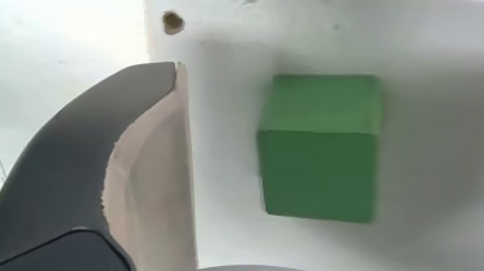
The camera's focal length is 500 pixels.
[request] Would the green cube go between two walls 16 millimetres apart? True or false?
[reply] False
